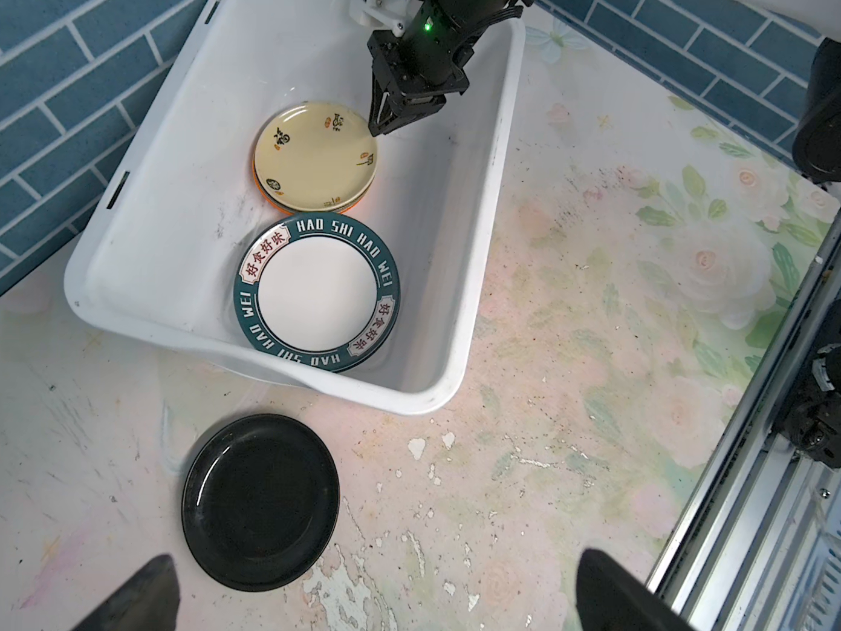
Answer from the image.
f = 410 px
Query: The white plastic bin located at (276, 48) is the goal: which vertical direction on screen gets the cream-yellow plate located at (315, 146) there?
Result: up
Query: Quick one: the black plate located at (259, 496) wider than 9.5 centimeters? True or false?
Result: true
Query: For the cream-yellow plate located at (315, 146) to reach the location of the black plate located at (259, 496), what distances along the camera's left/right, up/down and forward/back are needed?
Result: left: 3.9 centimeters, down: 36.7 centimeters and back: 10.6 centimeters
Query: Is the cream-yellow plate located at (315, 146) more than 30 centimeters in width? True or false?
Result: false
